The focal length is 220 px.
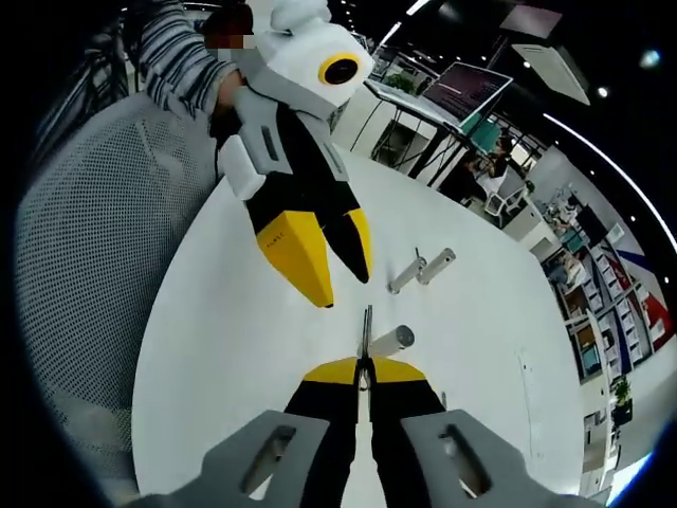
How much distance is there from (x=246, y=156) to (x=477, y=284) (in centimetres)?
43.4

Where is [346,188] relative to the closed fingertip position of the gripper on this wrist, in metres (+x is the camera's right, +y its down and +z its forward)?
(-0.008, -0.109, 0.021)

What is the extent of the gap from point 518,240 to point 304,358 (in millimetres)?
3494

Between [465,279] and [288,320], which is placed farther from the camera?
[465,279]

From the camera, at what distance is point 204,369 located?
14.0cm

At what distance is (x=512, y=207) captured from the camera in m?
2.862

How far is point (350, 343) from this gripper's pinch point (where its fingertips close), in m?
0.094

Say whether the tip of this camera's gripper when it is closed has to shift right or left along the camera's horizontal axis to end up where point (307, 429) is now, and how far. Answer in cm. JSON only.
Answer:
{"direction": "left", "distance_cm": 1.7}

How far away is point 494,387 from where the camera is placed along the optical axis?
25.5cm

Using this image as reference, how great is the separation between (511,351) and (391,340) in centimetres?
32.7

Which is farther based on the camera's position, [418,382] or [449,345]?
[449,345]

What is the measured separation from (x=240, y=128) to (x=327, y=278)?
0.089m

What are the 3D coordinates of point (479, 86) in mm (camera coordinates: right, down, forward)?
(370, -503, 424)

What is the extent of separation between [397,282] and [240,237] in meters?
0.193

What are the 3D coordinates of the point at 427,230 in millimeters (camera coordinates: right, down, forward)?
(147, -56, 418)

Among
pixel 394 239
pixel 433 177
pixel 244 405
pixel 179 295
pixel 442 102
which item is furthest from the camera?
pixel 433 177

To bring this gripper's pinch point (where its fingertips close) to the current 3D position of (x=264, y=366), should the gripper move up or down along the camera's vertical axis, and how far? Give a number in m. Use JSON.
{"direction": "down", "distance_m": 0.031}

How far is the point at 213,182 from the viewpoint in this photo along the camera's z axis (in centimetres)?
25.9

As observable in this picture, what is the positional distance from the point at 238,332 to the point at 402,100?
22.12 inches

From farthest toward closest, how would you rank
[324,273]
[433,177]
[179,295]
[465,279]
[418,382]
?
[433,177], [465,279], [179,295], [324,273], [418,382]

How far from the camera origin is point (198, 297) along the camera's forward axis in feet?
0.565

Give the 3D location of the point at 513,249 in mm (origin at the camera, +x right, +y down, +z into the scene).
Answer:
(575, -35, 652)

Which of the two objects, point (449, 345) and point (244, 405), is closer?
point (244, 405)

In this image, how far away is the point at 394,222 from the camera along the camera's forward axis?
37.9 cm

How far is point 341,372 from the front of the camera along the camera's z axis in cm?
9.1

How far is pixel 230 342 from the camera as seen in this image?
0.165m

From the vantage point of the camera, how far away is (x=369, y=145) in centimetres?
183.4
